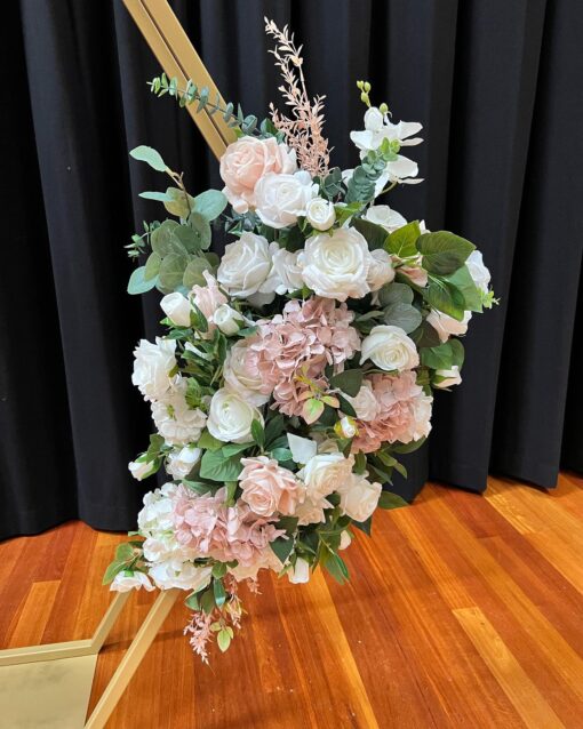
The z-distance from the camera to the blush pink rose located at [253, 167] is 1108 mm.
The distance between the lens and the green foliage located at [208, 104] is 1156 mm.
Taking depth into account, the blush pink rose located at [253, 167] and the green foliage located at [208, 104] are 128 mm apart.
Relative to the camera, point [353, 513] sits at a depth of 1216 mm.
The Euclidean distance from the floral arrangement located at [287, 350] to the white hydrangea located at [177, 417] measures 211 mm.
